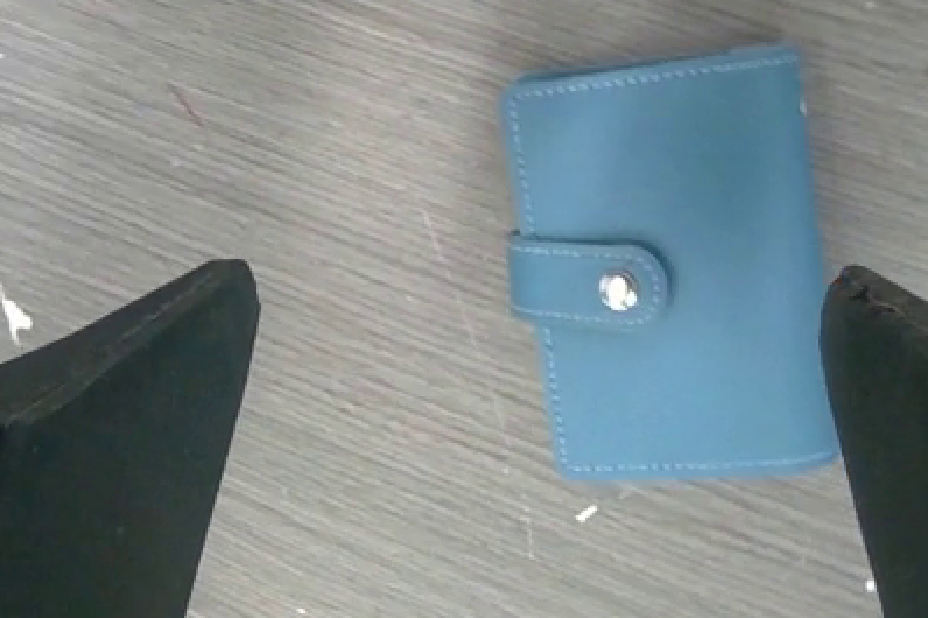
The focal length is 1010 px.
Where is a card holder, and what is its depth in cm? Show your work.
Position in the image: (668, 276)
Edge pixels: (642, 67), (689, 477)
Size in pixels = sqrt((689 - 642)**2 + (477 - 67)**2) = 413 px
Actual size ~ 10.3 cm
Depth = focal length * actual size / size in pixels = 1010 * 10.3 / 413 = 25.2 cm
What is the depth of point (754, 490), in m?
0.27
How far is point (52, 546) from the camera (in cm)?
8.8
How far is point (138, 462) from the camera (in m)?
0.11
